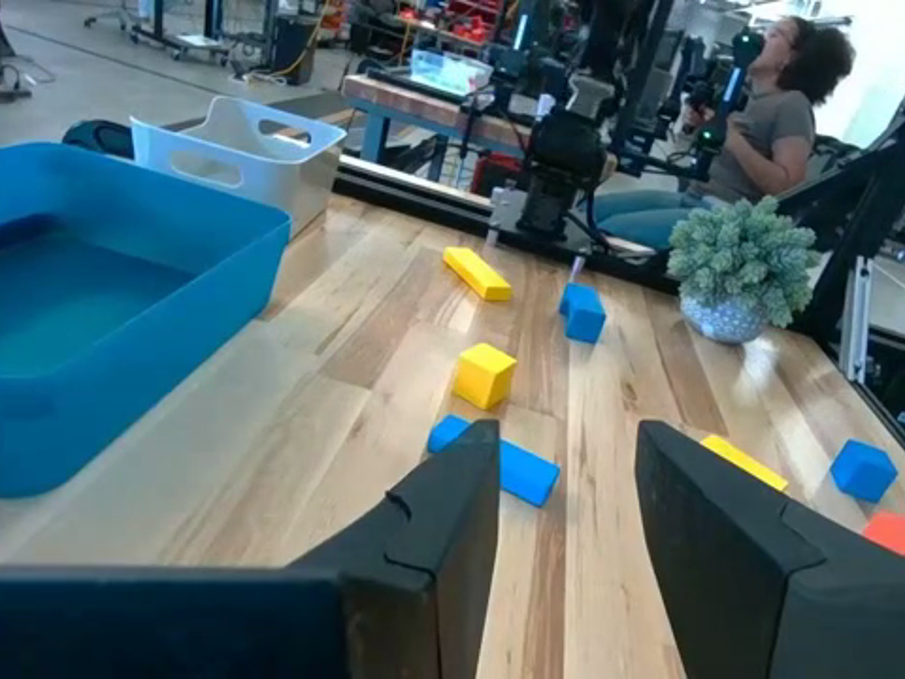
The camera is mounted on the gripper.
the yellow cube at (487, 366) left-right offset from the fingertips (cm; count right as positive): -3.5
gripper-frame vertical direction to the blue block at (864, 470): down
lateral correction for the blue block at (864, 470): right
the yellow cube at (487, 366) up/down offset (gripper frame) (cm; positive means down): 9.8
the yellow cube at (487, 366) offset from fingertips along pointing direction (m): 0.283
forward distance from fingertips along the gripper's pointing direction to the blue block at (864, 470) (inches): 11.3
